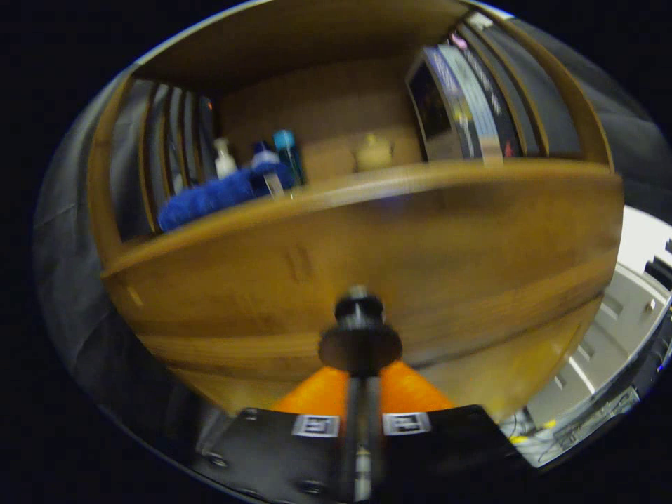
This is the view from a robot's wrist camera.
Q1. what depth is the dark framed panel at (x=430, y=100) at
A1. That's 0.273 m.

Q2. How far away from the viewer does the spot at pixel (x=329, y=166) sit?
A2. 0.471 m or so.

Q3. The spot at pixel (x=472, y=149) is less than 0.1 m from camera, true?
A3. Nope.

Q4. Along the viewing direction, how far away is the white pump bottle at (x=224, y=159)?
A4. About 0.422 m from the camera.

